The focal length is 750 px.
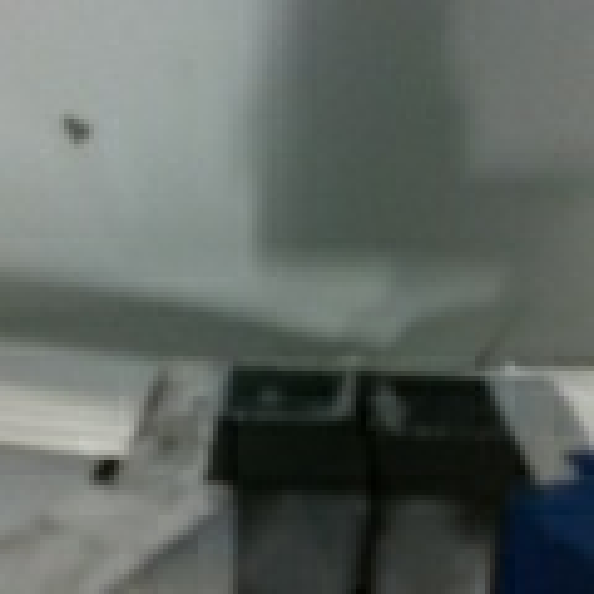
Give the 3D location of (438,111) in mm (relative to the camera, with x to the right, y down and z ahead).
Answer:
(11, -20, 73)

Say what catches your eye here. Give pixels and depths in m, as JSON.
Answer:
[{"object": "grey table", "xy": [150, 185], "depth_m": 0.076}]

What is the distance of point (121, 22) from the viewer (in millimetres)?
71

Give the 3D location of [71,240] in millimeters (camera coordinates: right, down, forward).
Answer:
(-26, -8, 79)

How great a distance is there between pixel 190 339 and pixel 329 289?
16mm

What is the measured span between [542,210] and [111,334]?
47 mm

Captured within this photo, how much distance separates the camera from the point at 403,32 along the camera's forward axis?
70 mm

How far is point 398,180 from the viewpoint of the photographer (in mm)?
76

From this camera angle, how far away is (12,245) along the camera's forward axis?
79 millimetres

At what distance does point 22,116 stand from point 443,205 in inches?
1.68

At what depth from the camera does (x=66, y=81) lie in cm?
7.3

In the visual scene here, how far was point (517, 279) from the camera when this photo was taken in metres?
0.079

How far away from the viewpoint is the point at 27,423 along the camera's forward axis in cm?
7.9

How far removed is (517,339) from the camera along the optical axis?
81 mm

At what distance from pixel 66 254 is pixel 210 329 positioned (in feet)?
0.055
